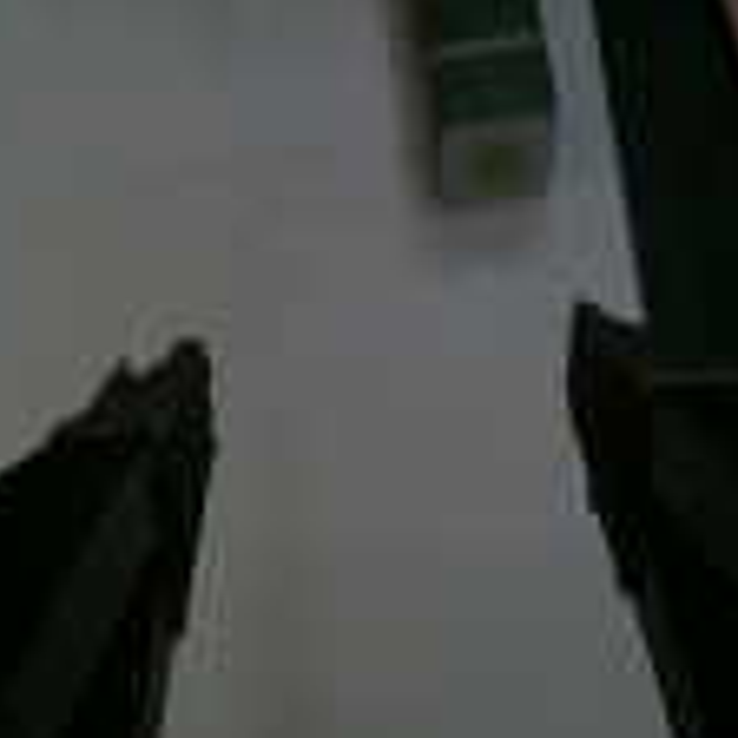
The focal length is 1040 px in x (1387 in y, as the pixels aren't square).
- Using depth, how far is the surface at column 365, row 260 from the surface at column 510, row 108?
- 64 millimeters
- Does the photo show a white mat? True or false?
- true
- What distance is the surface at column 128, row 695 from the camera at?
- 115 millimeters
